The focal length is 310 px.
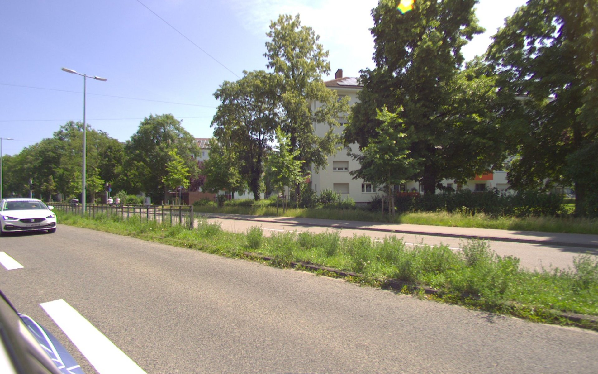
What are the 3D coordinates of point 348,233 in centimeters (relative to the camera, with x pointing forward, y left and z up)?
(1265, -219, -189)

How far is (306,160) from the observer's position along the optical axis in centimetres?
2670

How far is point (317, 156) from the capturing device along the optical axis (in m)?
26.3

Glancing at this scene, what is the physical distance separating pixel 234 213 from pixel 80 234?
13318 millimetres

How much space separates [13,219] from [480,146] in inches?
908

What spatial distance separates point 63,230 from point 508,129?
23039 mm

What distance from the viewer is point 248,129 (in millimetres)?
30132

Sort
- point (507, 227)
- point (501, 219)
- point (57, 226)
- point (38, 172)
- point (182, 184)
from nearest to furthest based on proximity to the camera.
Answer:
point (507, 227)
point (501, 219)
point (57, 226)
point (182, 184)
point (38, 172)

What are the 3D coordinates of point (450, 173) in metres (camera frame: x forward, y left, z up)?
(22.57, -11.31, 0.89)

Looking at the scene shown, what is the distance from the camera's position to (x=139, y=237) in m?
10.8

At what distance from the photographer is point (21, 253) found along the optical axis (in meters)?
8.10

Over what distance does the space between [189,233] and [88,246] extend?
2.86 metres

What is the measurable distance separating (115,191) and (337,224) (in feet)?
193

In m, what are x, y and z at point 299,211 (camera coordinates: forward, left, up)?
(21.28, -0.35, -1.67)

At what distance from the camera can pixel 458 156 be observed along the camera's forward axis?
19938 millimetres

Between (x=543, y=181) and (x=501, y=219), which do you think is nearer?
(x=501, y=219)

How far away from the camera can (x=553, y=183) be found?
79.9 ft

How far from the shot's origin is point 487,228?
13153 millimetres

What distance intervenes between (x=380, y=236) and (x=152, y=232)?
8241 mm

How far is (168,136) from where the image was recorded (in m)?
45.3

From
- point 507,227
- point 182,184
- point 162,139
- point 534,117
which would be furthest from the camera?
point 162,139

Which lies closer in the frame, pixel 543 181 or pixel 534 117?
pixel 534 117
